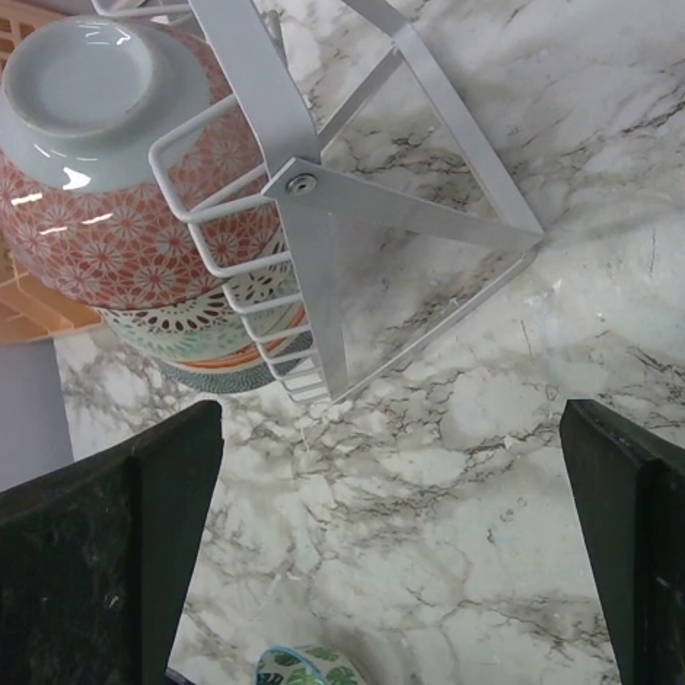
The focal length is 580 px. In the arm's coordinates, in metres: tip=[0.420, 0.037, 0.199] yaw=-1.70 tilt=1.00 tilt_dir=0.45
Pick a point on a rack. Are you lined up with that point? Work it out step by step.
Rack: pixel (319, 200)
Spot straight below the gripper: (635, 344)
Error right in the picture ≈ -0.025 m
Error up in the picture ≈ 0.055 m
Picture right, in the arm's axes = (cos(yaw), sin(yaw)) = (cos(-1.70), sin(-1.70)) = (-0.129, -0.992)
Picture up, in the arm's axes = (-sin(yaw), cos(yaw)) = (0.992, -0.129)
Move = error right * picture right + error up * picture up = -0.025 * (-0.129, -0.992) + 0.055 * (0.992, -0.129) = (0.058, 0.018) m
Target = tip + move = (0.420, 0.037) + (0.058, 0.018) = (0.478, 0.055) m
Distance to move = sqrt(0.058^2 + 0.018^2) = 0.061 m
Lined up (within 0.02 m)? 0.061 >= 0.02, so no
